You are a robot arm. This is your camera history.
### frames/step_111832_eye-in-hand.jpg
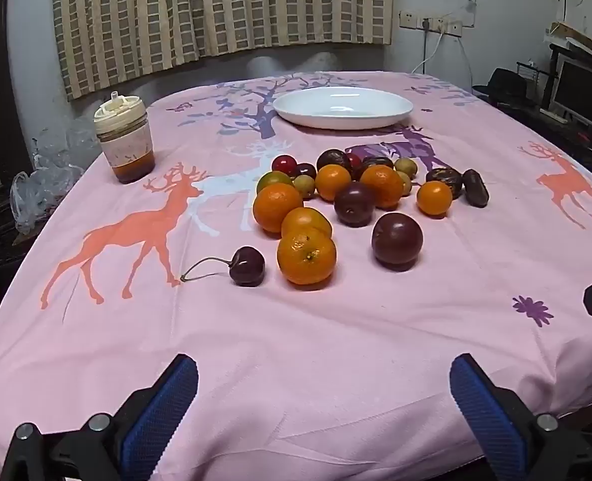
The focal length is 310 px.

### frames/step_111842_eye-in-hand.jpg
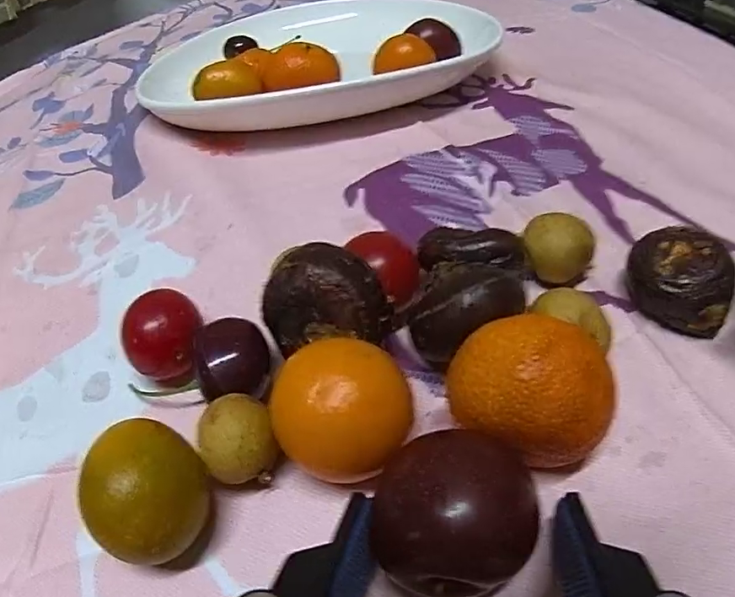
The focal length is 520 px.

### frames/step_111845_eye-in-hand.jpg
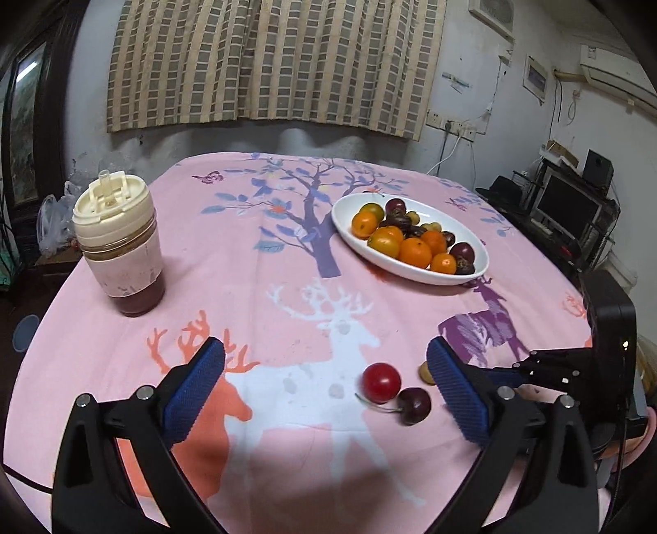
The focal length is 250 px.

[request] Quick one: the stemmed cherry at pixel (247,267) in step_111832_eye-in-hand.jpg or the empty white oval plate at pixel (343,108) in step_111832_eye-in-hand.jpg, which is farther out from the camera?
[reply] the empty white oval plate
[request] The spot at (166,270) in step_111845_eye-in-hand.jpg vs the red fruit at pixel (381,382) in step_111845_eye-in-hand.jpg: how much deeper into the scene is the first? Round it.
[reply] 8 centimetres, approximately.
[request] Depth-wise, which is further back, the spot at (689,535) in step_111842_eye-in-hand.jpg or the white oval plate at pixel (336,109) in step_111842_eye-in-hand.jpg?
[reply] The white oval plate at pixel (336,109) in step_111842_eye-in-hand.jpg, by depth.
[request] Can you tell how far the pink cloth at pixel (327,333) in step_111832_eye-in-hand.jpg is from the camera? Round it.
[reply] 18 centimetres or so.
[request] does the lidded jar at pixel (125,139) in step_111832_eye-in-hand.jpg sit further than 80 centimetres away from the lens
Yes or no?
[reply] no
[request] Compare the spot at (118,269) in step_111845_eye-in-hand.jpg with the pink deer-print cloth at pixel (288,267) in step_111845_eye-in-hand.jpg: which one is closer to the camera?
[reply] The spot at (118,269) in step_111845_eye-in-hand.jpg is closer to the camera.
